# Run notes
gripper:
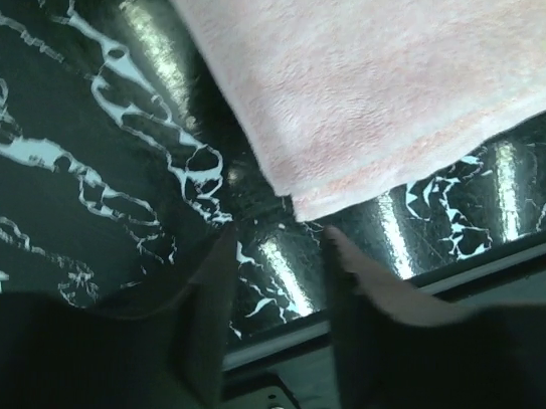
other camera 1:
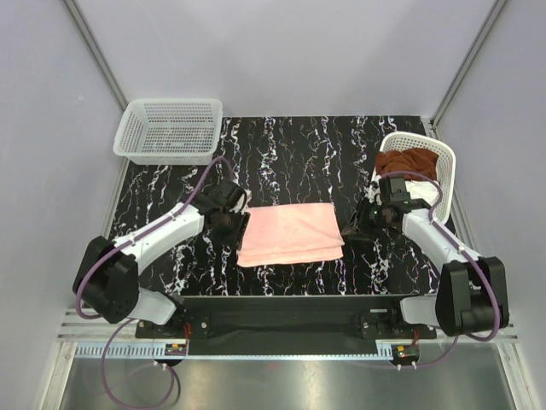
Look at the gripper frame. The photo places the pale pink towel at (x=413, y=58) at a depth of 16 centimetres.
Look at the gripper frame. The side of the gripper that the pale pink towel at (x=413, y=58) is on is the right.
